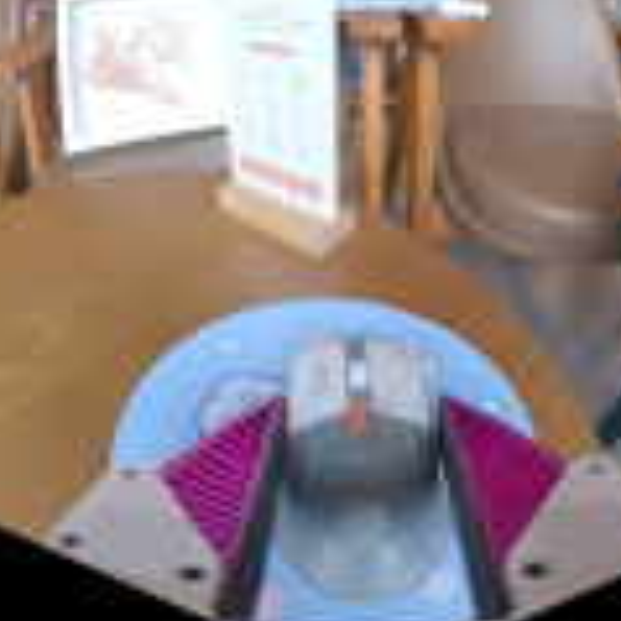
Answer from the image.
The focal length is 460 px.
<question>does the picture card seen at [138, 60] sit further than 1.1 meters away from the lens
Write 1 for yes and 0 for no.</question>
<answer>0</answer>
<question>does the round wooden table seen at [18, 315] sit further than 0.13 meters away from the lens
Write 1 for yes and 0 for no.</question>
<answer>1</answer>
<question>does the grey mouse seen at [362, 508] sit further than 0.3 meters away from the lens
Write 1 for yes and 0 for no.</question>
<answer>0</answer>
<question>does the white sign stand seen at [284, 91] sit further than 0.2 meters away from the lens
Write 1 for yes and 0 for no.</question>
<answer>1</answer>
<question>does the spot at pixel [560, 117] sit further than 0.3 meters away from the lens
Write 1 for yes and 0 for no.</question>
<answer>1</answer>
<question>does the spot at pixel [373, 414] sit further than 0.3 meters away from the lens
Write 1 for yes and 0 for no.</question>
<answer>0</answer>
